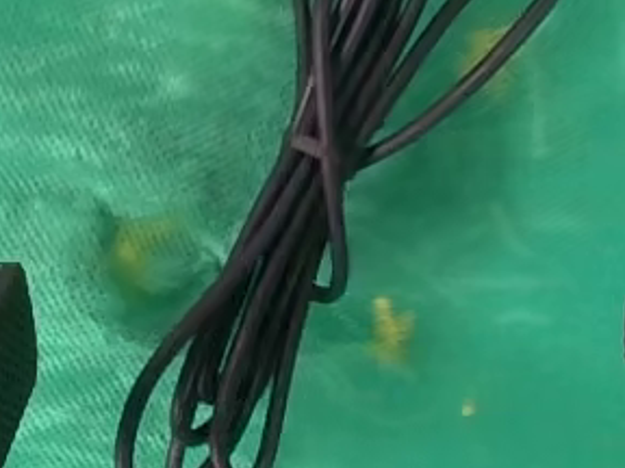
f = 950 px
Which has the lower depth value, the spot at pixel (526, 228) or the spot at pixel (328, 131)? Answer in a sentence. -> The spot at pixel (328, 131) is nearer the lens.
Guess how far the spot at pixel (478, 319) is from the lens. Answer in a sentence. -> It's about 206 mm away.
Kindly provide the distance between the spot at pixel (389, 425) and the spot at pixel (131, 20). Tell me briefly. -> Close to 101 mm.
Tell me whether the spot at pixel (389, 425) is closer to the camera than the spot at pixel (131, 20). (yes/no) -> no
Is the spot at pixel (24, 141) less than 100 mm away from where the picture was taken? (yes/no) -> no
How far apart are the spot at pixel (328, 131) and the spot at pixel (64, 295) in real space, point to point? Answer in a sentence. -> It comes to 61 mm.
